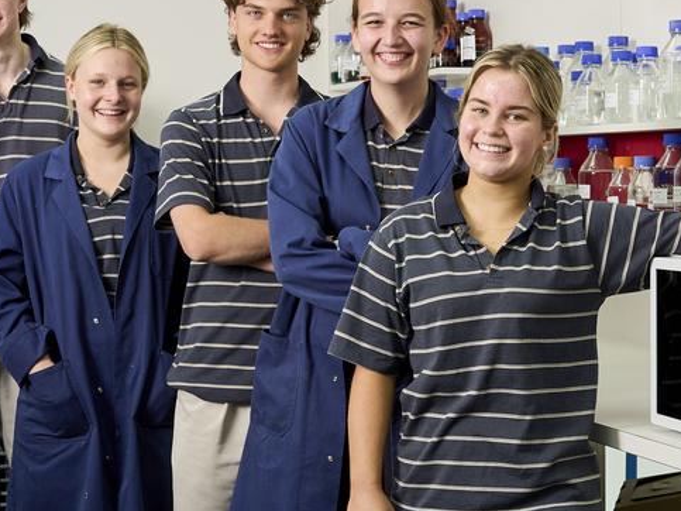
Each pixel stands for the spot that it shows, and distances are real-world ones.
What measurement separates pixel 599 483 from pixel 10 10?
181 centimetres

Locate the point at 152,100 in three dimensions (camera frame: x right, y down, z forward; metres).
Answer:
(-0.61, -0.50, 4.09)

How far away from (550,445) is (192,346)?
0.76 meters

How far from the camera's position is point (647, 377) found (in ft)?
7.24

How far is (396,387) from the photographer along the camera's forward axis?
1.81 m

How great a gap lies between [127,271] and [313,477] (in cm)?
63

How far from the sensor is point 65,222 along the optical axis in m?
2.35

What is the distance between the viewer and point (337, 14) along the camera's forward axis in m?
4.35

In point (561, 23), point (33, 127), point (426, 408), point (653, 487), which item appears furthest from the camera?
point (561, 23)

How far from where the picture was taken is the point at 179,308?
2394 mm

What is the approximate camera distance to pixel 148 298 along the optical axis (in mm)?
2338

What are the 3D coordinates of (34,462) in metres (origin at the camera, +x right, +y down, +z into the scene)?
(-0.57, 0.39, 2.38)

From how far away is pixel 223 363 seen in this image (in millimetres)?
2165

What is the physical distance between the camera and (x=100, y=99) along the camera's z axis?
7.78ft

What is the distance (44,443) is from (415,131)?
0.95 meters

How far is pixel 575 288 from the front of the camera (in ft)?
5.45

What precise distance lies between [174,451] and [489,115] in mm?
933

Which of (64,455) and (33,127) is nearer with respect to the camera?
(64,455)

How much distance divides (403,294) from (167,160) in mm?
668

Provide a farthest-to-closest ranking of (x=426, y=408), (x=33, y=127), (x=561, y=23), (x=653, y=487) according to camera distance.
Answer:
(x=561, y=23)
(x=33, y=127)
(x=653, y=487)
(x=426, y=408)

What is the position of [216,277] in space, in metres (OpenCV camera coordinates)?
(-0.21, 0.04, 2.17)

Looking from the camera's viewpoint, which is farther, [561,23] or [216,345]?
[561,23]

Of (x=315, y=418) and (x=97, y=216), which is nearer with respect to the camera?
(x=315, y=418)
